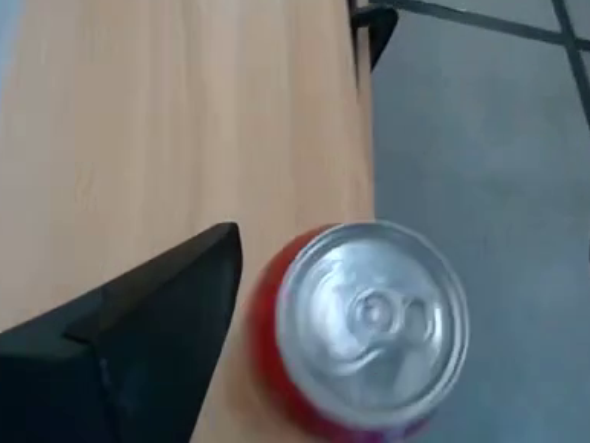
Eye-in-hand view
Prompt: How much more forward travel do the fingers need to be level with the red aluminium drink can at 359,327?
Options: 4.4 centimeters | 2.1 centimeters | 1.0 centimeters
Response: 4.4 centimeters

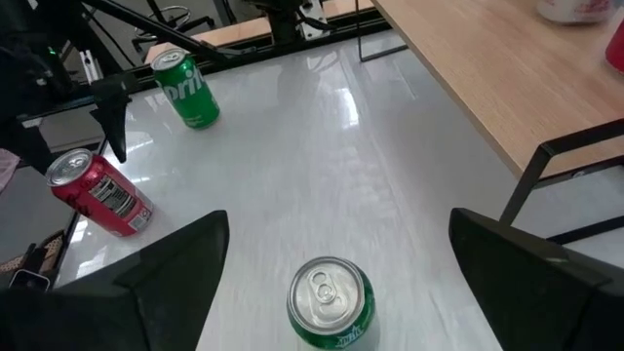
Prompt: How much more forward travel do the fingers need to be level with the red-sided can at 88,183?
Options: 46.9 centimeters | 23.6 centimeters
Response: 23.6 centimeters

